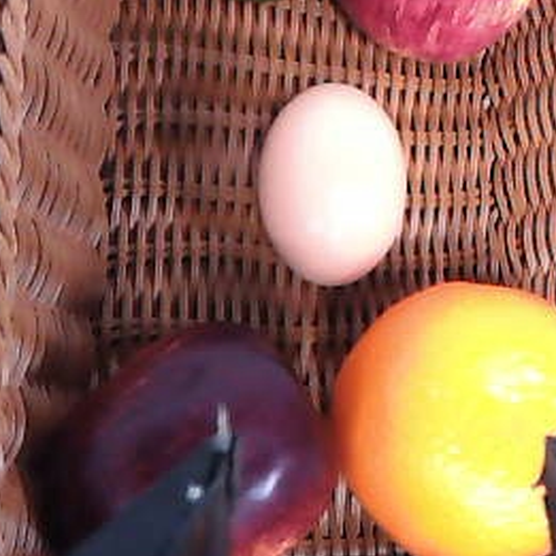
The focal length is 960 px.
Determine the physical width of the egg. In cm, please. 4.2 cm
What is the depth value of the egg? In cm, please. 27.1 cm
The brown woven basket is how far from the camera? In cm, please. 29.8 cm
